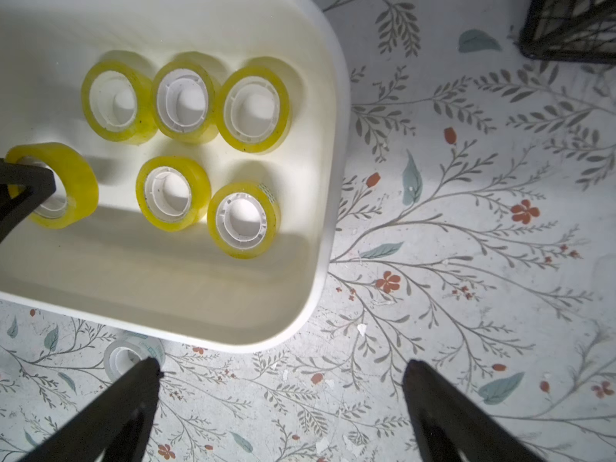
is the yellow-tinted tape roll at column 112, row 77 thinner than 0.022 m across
no
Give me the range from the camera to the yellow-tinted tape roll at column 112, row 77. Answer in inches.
7.0 in
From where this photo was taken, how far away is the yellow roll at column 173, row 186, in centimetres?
19.6 cm
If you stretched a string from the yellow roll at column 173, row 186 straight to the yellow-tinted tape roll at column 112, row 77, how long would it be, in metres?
0.078 m
